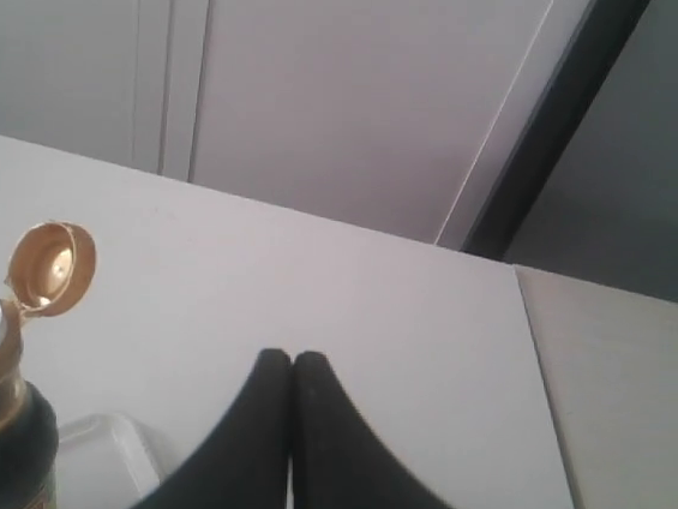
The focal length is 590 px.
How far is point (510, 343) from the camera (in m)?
0.63
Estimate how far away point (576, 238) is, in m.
1.06
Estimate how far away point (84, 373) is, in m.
0.51
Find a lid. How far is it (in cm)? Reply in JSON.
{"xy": [52, 264], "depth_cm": 25.2}
